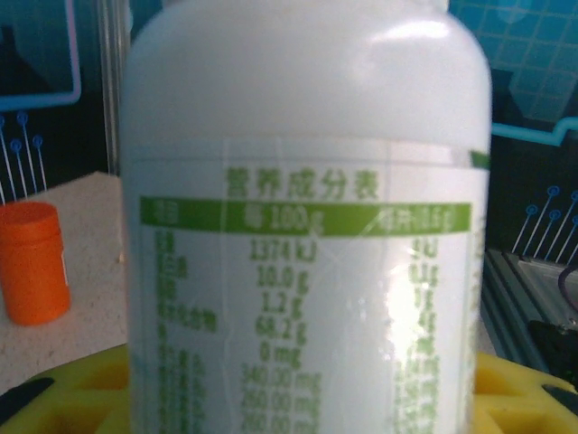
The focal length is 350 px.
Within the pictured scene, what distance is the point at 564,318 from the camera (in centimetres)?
46.9

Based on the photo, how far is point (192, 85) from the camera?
45 millimetres

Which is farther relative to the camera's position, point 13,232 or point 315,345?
point 13,232

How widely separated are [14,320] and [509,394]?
40.7 cm

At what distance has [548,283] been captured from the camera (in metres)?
0.549

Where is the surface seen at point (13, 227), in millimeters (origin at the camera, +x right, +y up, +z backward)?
(-230, -9, -290)

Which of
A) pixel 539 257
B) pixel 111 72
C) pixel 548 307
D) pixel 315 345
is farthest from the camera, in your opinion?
pixel 111 72

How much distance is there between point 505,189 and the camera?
23.11 inches

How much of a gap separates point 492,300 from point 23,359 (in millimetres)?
560

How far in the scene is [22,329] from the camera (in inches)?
12.90

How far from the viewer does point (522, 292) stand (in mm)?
513

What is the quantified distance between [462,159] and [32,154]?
0.679 m

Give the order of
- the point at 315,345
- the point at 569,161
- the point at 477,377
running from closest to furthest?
the point at 315,345 → the point at 477,377 → the point at 569,161

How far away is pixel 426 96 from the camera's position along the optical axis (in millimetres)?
45

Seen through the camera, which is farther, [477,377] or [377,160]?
[477,377]

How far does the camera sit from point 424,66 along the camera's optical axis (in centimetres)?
4.6

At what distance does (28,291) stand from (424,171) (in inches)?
14.95

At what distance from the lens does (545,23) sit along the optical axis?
0.497 m

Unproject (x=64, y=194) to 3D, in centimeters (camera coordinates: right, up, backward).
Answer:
(-38.2, 3.7, -59.3)

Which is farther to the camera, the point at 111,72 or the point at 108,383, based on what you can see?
the point at 111,72

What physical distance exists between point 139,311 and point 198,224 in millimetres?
17

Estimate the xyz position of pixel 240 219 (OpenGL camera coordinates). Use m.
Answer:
(-0.006, 0.000, -0.044)

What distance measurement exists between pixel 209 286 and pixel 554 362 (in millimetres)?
475
